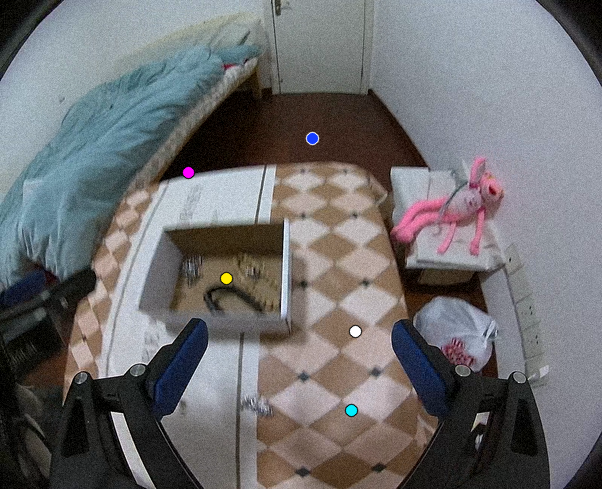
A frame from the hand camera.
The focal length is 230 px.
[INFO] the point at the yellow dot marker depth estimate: 31 cm
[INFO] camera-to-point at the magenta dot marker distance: 119 cm
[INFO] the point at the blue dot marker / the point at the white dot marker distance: 134 cm
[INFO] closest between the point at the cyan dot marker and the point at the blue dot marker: the point at the cyan dot marker
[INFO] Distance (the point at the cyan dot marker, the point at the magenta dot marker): 137 cm
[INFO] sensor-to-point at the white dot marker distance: 27 cm
